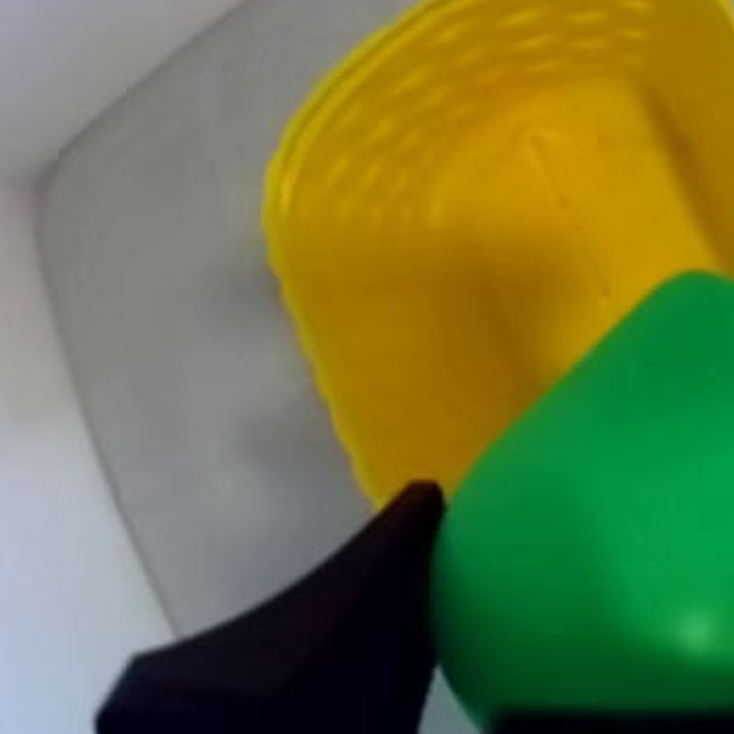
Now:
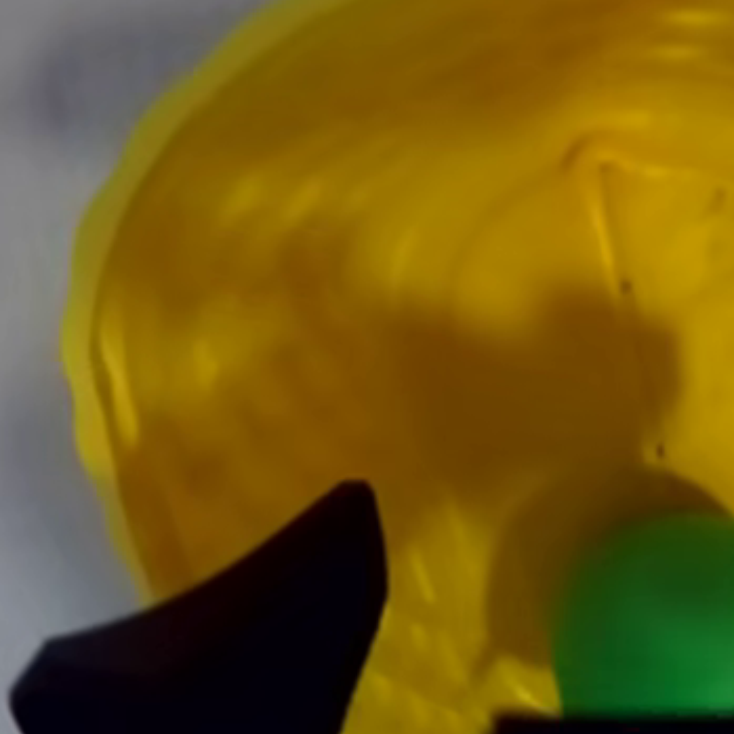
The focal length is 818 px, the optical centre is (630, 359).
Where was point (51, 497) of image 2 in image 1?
[258, 420]
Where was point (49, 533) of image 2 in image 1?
[258, 446]
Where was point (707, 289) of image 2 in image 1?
[608, 190]
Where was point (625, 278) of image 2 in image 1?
[561, 196]
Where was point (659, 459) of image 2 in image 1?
[607, 299]
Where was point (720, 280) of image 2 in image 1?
[614, 183]
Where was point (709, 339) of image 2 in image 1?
[617, 218]
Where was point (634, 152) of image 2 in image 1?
[549, 127]
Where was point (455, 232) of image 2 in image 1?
[465, 191]
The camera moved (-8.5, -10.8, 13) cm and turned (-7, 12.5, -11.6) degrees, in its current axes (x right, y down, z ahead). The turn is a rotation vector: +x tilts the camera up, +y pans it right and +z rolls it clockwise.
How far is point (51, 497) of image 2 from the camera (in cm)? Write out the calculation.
Same point in image 1: (258, 420)
Lens distortion: too large to triangulate
Depth ~ 21.7 cm
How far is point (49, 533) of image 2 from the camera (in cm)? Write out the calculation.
Same point in image 1: (258, 446)
Lens distortion: too large to triangulate
Depth ~ 22.0 cm
